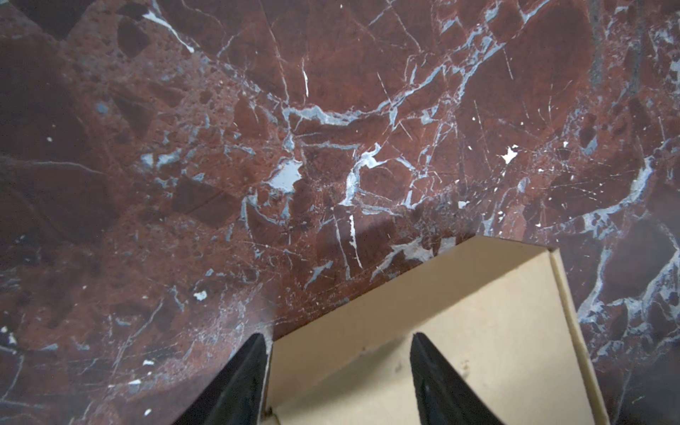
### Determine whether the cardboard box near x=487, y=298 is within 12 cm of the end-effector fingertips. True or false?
true

